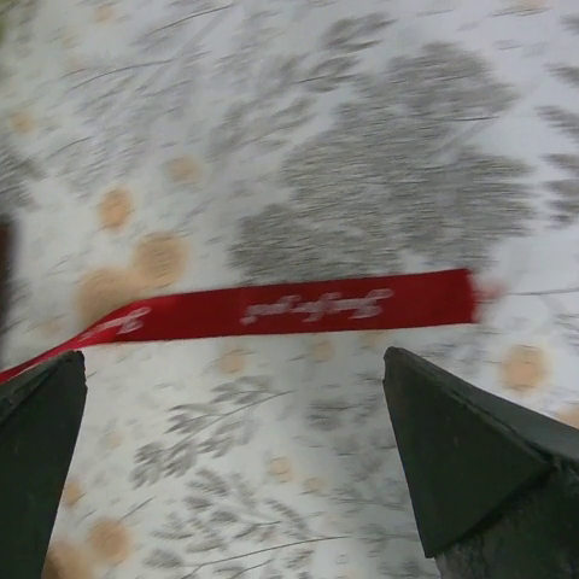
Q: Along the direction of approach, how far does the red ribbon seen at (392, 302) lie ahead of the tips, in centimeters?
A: 7.7 centimeters
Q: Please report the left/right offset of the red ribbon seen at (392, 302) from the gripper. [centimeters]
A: Right by 7.6 centimeters
